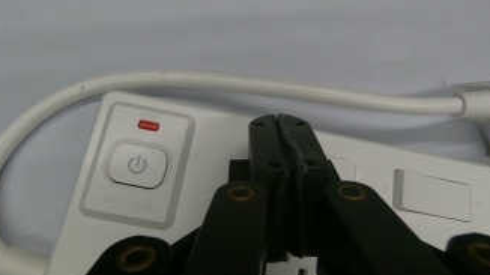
Input: If the image were flipped left-to-right, on which side of the white power strip would the power button at x=137, y=166 be, left or right?
(A) right
(B) left
Output: A
Input: In photo terms, if a rope tied to the power button at x=137, y=166 is pulled leftwards, does the power button at x=137, y=166 move away from the centre or toward the centre?
(A) toward the centre
(B) away from the centre
Output: B
